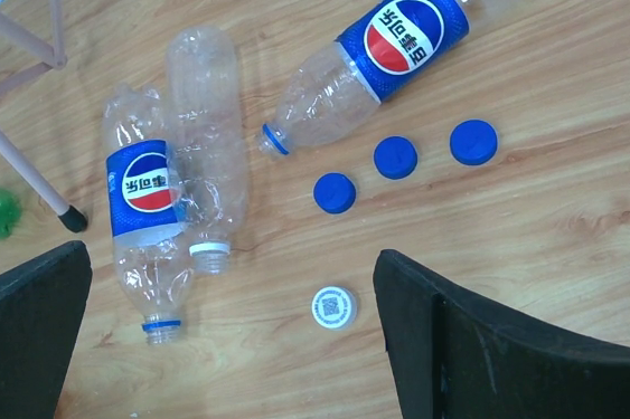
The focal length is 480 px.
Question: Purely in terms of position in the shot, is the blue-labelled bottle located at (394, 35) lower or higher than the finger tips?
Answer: higher

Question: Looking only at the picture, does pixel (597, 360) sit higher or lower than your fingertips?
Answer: lower

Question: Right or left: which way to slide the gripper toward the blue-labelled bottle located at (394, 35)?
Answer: right

